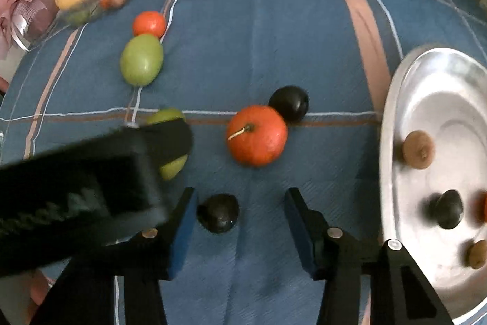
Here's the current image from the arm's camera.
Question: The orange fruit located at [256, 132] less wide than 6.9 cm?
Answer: Yep.

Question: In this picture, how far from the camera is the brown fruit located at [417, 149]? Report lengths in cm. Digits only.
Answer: 10.2

